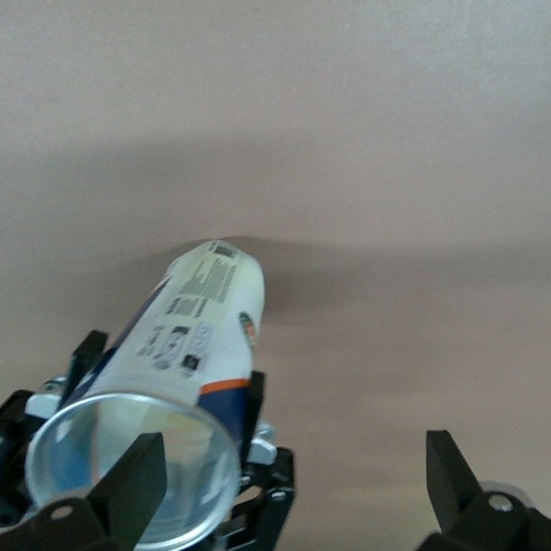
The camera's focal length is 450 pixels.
The estimated depth of the can from the camera is 0.17 m.
Horizontally, the can is offset from the gripper to the left.
The TCP, moving up or down in the tool frame to center on the can, needs to go 0.02 m up.
